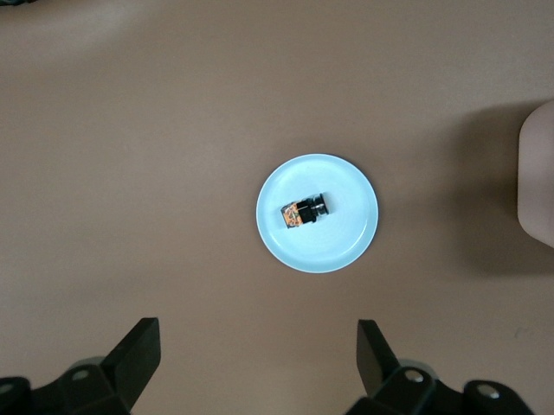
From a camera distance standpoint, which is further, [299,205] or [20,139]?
[20,139]

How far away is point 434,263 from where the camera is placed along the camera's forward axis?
0.53m

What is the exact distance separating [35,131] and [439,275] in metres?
0.71

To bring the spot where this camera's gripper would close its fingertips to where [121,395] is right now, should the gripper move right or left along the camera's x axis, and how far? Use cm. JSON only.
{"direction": "left", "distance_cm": 4.6}

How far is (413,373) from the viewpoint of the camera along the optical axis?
105 mm

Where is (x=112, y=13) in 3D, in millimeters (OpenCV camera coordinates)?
(-259, -306, 514)

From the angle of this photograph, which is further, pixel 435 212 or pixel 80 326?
pixel 80 326

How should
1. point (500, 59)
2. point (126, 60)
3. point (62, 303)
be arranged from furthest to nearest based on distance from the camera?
point (62, 303), point (126, 60), point (500, 59)

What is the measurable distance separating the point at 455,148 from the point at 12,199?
2.436ft

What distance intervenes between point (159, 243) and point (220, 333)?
0.623ft

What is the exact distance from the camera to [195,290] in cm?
58.1

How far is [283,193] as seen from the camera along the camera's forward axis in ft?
1.73

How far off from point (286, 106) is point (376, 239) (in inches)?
9.77

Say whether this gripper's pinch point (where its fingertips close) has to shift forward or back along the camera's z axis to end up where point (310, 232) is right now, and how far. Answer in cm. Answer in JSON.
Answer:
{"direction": "forward", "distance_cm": 36.8}

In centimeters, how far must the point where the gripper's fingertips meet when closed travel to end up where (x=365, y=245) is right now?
38.1

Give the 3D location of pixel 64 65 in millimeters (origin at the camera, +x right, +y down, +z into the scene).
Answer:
(-347, -236, 536)

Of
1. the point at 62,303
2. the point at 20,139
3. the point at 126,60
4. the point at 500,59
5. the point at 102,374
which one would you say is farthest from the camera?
the point at 62,303

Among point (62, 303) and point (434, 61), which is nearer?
point (434, 61)

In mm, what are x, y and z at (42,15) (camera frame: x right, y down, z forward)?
(-373, -308, 526)

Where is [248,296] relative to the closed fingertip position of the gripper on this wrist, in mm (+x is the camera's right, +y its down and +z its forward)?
(-44, 82, 407)

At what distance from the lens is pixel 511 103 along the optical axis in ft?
1.55

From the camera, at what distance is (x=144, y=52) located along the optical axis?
0.52 m

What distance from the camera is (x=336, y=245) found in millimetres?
531

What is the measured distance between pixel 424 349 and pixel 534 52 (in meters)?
0.47

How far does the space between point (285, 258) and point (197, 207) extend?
167mm

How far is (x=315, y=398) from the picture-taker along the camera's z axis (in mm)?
592

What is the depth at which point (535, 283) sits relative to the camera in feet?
1.69
